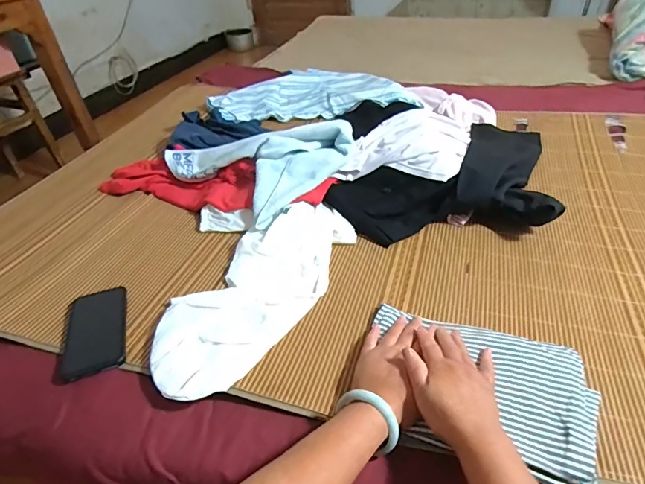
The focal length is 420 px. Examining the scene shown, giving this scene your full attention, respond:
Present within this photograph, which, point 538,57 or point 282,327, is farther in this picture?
point 538,57

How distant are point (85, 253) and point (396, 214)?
1.877ft

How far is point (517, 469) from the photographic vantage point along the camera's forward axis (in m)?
0.362

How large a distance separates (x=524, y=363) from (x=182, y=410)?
0.429 metres

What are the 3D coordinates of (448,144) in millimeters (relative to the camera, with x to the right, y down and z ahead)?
(244, -189, 795)

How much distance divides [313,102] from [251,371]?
872 millimetres

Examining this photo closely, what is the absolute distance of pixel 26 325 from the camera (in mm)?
643

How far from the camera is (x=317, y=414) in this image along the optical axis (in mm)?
504

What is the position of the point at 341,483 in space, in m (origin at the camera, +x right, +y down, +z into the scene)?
(0.018, 0.218, 0.376)

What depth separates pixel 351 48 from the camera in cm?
180.4

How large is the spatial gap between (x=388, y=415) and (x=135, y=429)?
0.305 m

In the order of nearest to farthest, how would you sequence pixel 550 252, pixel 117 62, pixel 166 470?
pixel 166 470, pixel 550 252, pixel 117 62

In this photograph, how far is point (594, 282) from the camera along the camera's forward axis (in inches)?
25.53

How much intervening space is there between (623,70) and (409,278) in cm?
109.6

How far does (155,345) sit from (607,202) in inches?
34.31

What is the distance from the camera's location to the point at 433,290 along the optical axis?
2.155 feet

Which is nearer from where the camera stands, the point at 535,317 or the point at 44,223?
the point at 535,317

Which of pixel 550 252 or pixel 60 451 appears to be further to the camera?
pixel 550 252

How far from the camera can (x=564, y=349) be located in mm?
517

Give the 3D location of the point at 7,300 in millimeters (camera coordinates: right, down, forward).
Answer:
(-490, 91, 675)

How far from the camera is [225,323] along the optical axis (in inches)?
23.86

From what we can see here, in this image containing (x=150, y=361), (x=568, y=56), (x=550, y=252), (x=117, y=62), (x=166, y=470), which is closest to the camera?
(x=166, y=470)

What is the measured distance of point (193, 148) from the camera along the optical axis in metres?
0.985
